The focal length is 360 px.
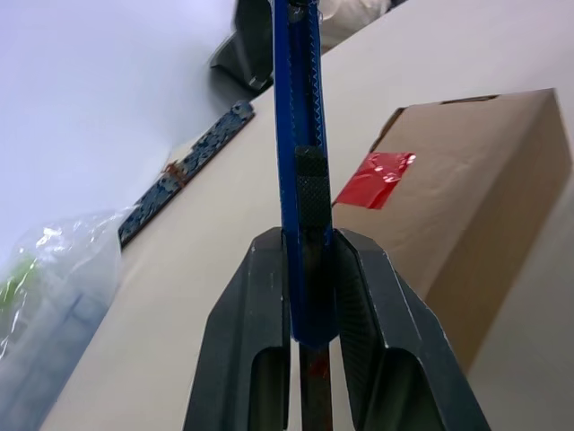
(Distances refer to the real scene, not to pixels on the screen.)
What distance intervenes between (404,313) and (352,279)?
0.043 feet

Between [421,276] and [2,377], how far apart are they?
51.7 cm

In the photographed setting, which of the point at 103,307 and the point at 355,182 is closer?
the point at 355,182

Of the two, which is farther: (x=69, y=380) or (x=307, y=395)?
(x=69, y=380)

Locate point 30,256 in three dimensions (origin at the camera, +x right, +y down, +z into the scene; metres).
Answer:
(-0.420, 0.066, 0.570)

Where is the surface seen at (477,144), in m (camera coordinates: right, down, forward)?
(0.081, -0.031, 0.149)

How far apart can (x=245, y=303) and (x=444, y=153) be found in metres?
0.128

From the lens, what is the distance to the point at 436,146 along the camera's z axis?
0.533ft

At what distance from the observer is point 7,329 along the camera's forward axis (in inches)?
16.94

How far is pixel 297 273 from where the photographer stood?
8.7 centimetres

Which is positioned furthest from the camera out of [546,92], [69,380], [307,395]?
[69,380]

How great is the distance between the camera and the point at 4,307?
0.434 meters

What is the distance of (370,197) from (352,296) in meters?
0.102

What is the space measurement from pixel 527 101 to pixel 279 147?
122 millimetres

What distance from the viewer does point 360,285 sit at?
69 mm

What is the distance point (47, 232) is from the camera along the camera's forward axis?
60.4cm

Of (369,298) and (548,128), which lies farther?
(548,128)

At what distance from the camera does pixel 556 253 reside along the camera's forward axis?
16.5cm

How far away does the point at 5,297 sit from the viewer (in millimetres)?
450

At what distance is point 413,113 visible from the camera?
191mm

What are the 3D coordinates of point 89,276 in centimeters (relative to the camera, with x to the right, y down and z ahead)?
(-29.0, 8.8, 51.5)

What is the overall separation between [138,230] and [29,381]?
0.259 metres

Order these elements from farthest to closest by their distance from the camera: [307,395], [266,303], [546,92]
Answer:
[546,92], [307,395], [266,303]
